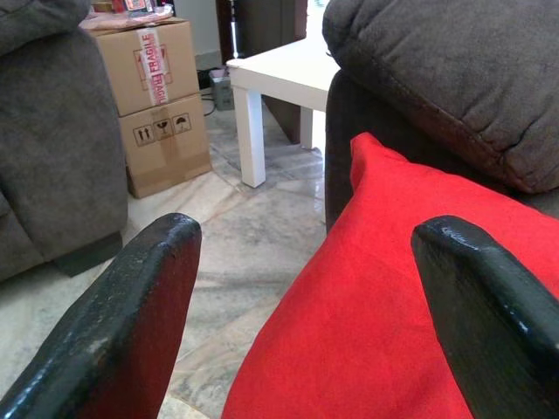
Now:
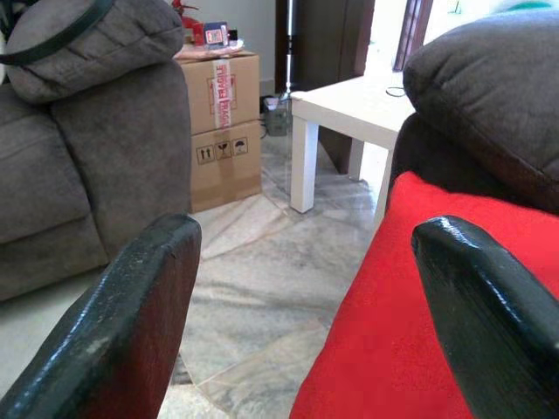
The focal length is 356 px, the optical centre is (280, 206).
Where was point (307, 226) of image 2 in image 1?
[260, 201]
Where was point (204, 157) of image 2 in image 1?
[143, 138]
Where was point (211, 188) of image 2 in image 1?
[156, 171]
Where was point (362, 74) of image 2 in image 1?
[303, 36]
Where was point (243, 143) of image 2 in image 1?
[185, 120]
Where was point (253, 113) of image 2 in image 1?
[192, 86]
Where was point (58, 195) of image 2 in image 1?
out of view
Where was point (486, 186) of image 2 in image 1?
[411, 141]
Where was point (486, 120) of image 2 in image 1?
[404, 68]
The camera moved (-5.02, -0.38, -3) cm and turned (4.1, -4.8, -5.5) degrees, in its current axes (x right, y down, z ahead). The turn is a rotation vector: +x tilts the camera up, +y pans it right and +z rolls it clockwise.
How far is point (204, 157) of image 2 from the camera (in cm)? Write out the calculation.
Same point in image 1: (143, 138)
Lens distortion: small
Corrected for the turn = (143, 138) rotated by (-4.1, 4.8, 5.5) degrees = (183, 155)
Shift in x = 183 - 204 = -21 px
Pixels from centre = 183 - 280 = -97 px
Depth = (focal length * move right - pixels from centre * move ahead) / shift = (356 * (-5.02) - (-97) * (-3)) / (-21) = (-1787.12 - 291) / (-21) = -2078.12 / (-21) = 99.0 cm
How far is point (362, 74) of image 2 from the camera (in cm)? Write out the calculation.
Same point in image 1: (303, 36)
Lens distortion: small
Corrected for the turn = (303, 36) rotated by (-4.1, 4.8, 5.5) degrees = (347, 69)
Shift in x = 347 - 362 = -15 px
Pixels from centre = 347 - 280 = 67 px
Depth = (focal length * move right - pixels from centre * move ahead) / shift = (356 * (-5.02) - 67 * (-3)) / (-15) = (-1787.12 - (-201)) / (-15) = -1586.12 / (-15) = 105.7 cm
